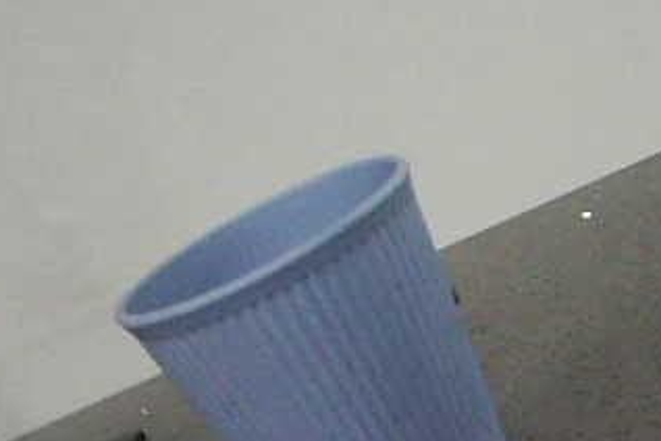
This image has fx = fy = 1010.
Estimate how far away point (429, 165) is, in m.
0.55
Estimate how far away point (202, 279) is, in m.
0.29
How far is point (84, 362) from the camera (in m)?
0.60
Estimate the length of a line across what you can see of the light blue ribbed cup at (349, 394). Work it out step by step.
Actual span ~ 6.7 cm
Opposite edges: (222, 440), (473, 350)
Apparent span = sqrt((473 - 222)**2 + (440 - 350)**2) = 267 px
